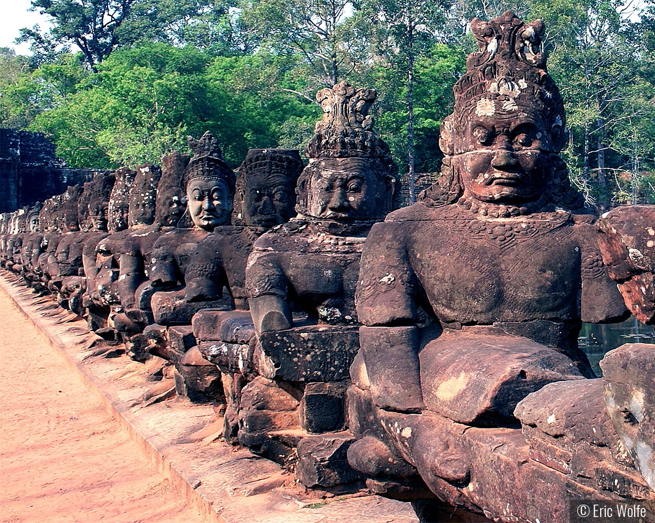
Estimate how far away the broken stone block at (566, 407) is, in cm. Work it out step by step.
Endpoints: (515, 417), (606, 409)
Physical span ≈ 30.4 cm
Span in pixels = √((606 − 515)² + (417 − 409)²) = 91 px
Focal length ≈ 850 px
Depth = focal length × physical span ÷ span in pixels = 850 × 30.4 ÷ 91 = 284.0 cm
